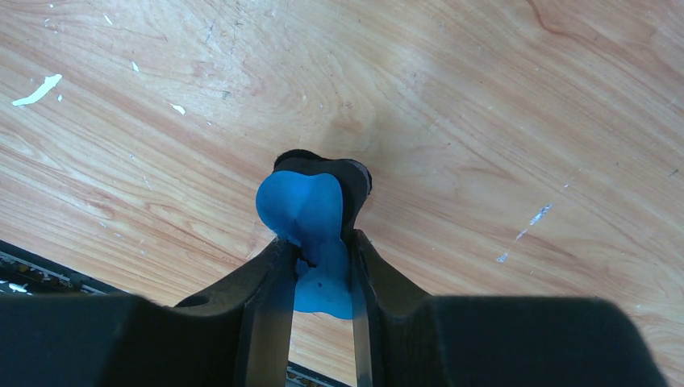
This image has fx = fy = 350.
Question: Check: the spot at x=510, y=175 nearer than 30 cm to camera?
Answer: yes

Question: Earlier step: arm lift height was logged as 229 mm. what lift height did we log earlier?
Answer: The logged lift height was 229 mm.

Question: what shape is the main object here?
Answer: It has rounded, lobed ends and a narrower middle, a bit like a peanut.

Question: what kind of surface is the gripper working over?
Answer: It's a light wood-grain surface with some white marks and scuffs.

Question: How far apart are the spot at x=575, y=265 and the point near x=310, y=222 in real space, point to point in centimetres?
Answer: 16.6

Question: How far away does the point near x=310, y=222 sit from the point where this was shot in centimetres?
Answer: 11.5

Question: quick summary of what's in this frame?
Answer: Two dark gripper fingers are closed on a blue and black object above a wood-grain surface with a few pale marks.

